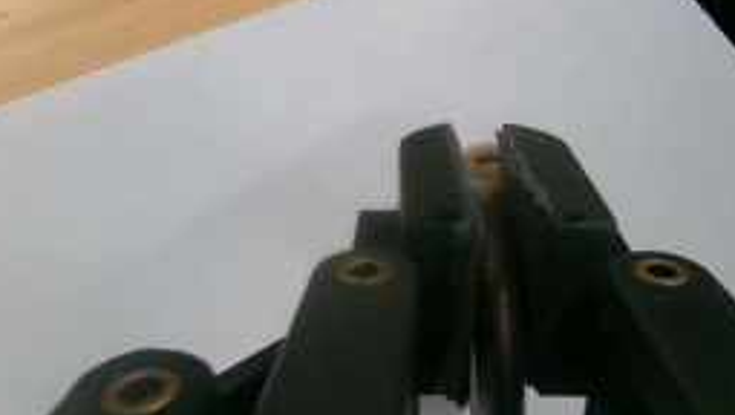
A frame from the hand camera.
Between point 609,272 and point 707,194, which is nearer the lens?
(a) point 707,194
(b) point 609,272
(b)
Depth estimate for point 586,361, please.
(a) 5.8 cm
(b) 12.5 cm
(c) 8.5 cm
(c)
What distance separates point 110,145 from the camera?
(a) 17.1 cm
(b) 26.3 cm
(b)
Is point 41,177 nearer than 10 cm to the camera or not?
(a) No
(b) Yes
(a)
